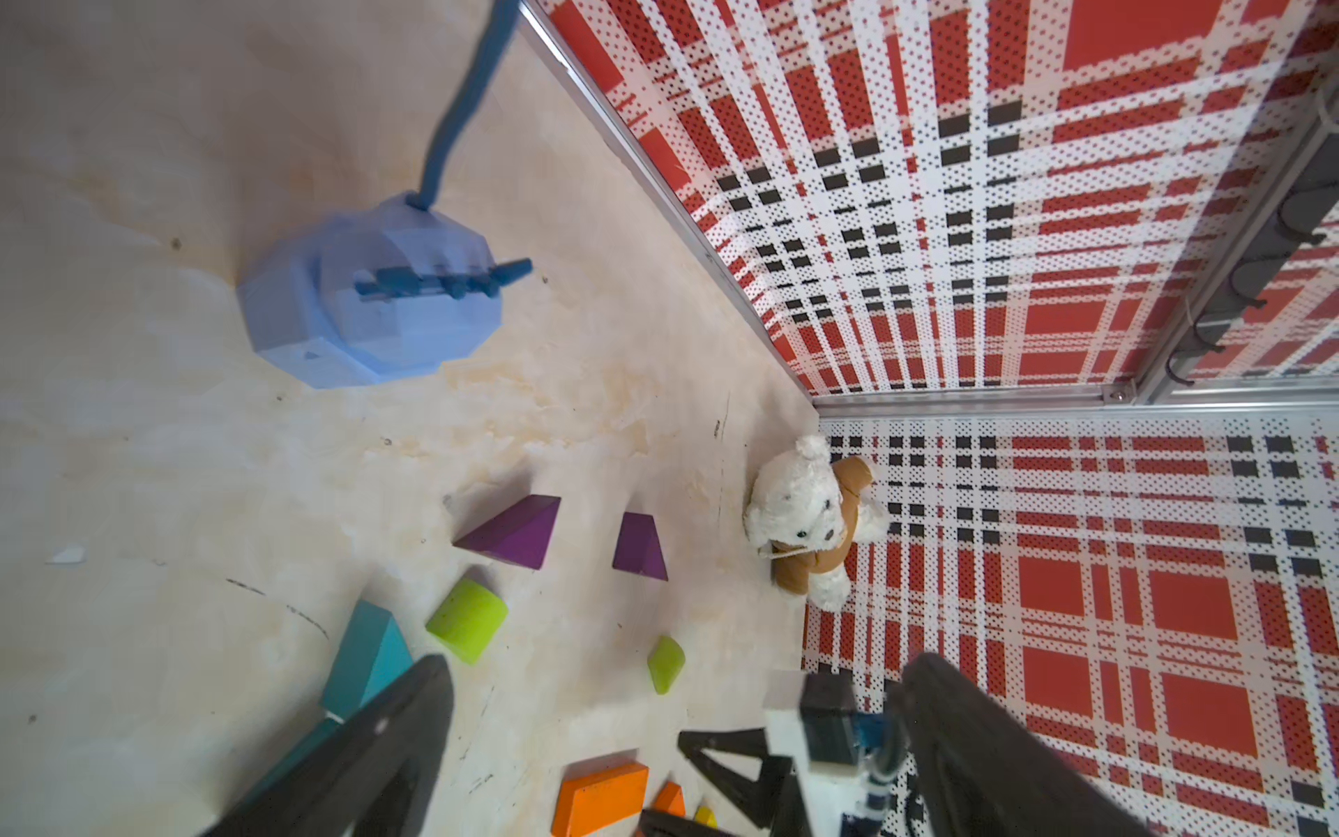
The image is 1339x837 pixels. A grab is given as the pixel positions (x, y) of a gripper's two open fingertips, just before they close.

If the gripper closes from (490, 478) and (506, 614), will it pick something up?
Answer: No

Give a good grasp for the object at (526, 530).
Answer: [[501, 580], [536, 476]]

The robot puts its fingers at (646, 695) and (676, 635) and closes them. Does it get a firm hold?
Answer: Yes

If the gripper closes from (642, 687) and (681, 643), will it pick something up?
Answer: Yes

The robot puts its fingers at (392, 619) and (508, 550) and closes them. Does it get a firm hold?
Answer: No

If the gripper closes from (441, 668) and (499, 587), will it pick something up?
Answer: Yes

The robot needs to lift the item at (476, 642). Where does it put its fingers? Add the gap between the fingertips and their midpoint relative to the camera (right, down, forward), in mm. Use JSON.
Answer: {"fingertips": [[407, 669], [517, 587]], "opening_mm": 70, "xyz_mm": [-114, 109, 260]}

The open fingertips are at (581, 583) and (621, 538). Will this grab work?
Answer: No

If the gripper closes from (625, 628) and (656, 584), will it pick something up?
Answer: No

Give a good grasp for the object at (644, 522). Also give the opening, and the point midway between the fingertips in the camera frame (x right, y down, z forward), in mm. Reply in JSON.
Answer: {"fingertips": [[630, 503], [643, 585]], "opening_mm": 68, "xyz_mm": [-31, 100, 385]}

